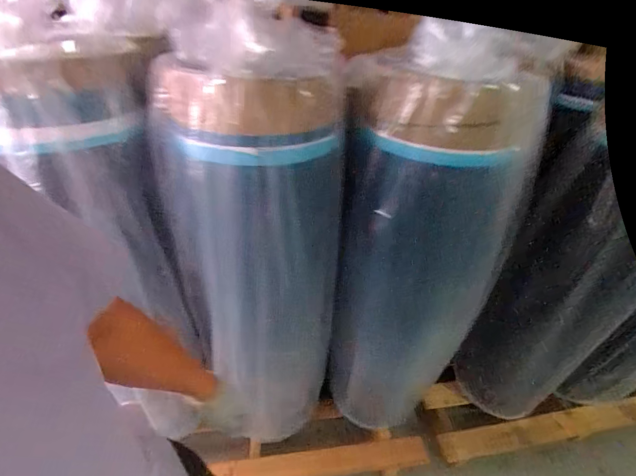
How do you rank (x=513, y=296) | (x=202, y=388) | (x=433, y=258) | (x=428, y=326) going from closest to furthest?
(x=202, y=388) < (x=433, y=258) < (x=428, y=326) < (x=513, y=296)

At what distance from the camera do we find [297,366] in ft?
2.94

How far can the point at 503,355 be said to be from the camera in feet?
3.96

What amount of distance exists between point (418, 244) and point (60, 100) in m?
0.74

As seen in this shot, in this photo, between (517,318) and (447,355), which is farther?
(517,318)

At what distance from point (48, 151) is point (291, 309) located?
56.1cm

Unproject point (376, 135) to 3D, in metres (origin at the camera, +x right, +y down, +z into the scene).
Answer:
(0.106, -0.187, 0.585)

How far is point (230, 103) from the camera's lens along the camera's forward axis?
47.2cm

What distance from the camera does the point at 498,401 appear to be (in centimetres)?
126.5

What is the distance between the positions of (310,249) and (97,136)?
437mm

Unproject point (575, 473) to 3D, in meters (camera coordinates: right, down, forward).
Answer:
(0.961, 0.879, 1.203)

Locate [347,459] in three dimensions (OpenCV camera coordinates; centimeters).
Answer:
(10.1, 74.7, 108.7)

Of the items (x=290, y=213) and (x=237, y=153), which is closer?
(x=237, y=153)

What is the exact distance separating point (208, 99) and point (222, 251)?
0.31 metres

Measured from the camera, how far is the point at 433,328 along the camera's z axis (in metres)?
0.97

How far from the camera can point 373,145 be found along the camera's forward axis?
0.60 meters

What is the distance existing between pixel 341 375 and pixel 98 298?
0.97 metres

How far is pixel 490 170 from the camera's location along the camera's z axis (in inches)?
24.54

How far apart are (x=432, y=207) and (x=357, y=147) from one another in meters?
0.22

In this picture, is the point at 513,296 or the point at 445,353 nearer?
the point at 445,353

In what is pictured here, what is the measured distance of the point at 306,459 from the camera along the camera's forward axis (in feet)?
3.52

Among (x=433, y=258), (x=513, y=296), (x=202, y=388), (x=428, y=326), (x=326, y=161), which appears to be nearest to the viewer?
(x=202, y=388)

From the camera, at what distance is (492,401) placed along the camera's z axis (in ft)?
4.17
